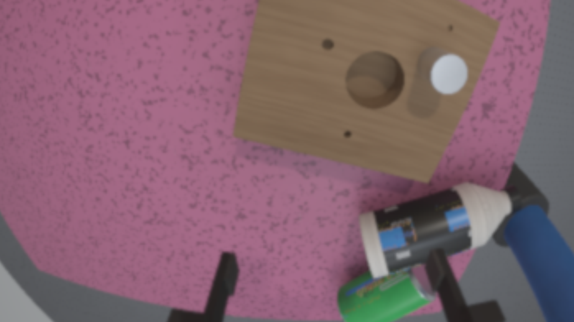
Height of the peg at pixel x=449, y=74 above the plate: 3 cm
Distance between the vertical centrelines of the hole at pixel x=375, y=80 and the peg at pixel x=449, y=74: 5 cm
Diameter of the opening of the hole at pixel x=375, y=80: 4 cm
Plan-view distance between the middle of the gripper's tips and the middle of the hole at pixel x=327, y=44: 8 cm
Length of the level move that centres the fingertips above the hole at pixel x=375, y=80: 6 cm
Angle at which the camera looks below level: 58 degrees
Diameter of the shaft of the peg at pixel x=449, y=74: 3 cm
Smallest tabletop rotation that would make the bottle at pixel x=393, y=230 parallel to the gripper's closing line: 19 degrees
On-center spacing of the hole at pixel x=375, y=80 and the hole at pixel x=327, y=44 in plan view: 4 cm
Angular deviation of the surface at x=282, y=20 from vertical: 90 degrees
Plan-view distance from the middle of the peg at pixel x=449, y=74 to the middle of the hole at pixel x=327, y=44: 8 cm
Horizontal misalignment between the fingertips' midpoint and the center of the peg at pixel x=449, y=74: 10 cm
